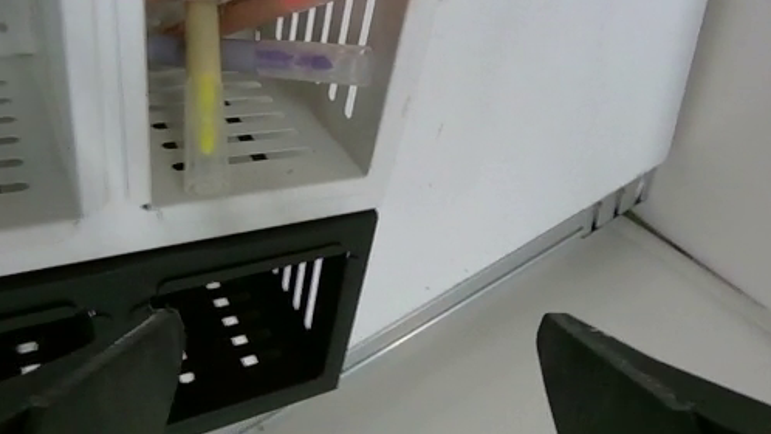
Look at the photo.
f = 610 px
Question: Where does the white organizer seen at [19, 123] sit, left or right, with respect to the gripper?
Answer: Left.

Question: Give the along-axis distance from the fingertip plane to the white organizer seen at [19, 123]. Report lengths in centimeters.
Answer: About 7 centimeters.

